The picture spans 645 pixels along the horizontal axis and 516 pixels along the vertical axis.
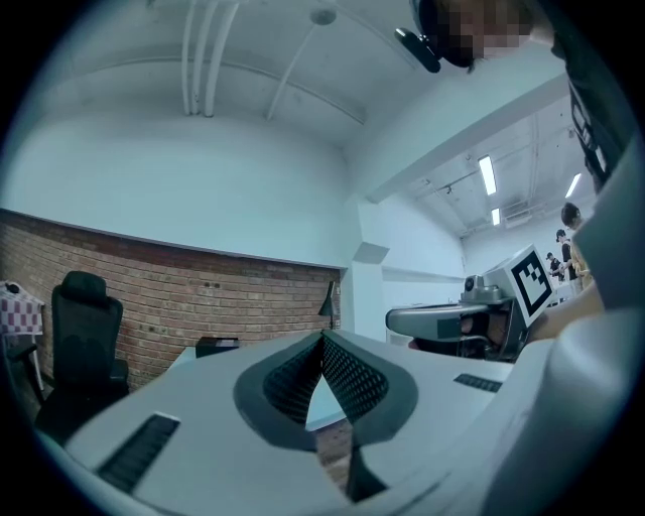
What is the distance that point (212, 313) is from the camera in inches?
33.79

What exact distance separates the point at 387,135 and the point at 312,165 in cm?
86.8

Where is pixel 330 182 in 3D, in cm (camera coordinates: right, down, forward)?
(8.9, -81.1, 160.8)

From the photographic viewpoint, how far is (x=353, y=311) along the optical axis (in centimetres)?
125.8

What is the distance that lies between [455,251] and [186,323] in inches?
247.23

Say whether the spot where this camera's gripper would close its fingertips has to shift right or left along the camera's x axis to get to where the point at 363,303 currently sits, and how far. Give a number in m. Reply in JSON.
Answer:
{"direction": "right", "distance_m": 0.366}

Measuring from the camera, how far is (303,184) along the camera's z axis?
1.397 metres

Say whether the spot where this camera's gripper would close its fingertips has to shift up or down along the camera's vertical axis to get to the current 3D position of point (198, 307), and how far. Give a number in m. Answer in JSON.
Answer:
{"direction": "down", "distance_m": 0.303}

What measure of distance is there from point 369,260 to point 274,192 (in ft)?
3.554

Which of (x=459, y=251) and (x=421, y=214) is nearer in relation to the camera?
(x=421, y=214)

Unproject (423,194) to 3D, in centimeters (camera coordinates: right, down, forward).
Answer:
(218.5, -131.2, 277.6)

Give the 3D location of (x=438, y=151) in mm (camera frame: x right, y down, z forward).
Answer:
(904, -801, 863)

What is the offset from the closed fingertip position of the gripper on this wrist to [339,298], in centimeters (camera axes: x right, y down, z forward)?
(15.6, 37.1, 131.3)

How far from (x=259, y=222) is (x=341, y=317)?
1104 millimetres

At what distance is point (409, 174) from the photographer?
1149 millimetres

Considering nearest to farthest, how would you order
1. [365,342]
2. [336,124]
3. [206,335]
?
[365,342]
[206,335]
[336,124]

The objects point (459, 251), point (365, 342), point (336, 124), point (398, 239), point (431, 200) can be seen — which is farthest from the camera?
point (459, 251)

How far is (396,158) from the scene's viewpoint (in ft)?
3.849

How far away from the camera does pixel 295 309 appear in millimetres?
1182

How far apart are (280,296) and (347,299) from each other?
594 millimetres

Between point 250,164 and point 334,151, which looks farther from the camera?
point 334,151

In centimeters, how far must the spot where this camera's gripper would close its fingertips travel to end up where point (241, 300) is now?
109.3

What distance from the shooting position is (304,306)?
1.231 meters

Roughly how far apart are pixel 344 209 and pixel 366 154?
28.59 inches

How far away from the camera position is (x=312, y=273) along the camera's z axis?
135.4 cm

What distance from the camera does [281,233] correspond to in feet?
3.768

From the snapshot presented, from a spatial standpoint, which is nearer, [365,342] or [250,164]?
[365,342]
